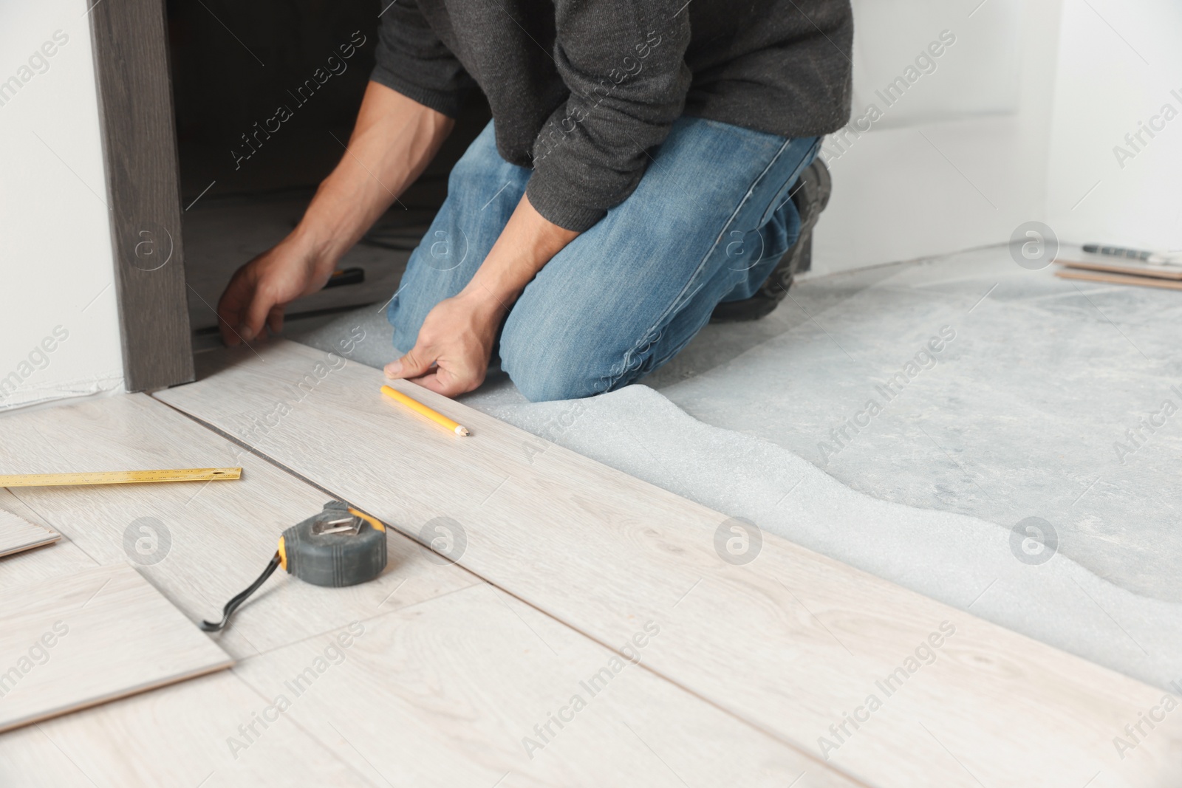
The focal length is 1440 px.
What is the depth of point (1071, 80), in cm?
255.3
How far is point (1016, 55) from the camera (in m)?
2.480
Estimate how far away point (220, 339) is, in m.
1.768
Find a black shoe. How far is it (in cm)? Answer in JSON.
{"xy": [793, 256], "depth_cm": 196.1}
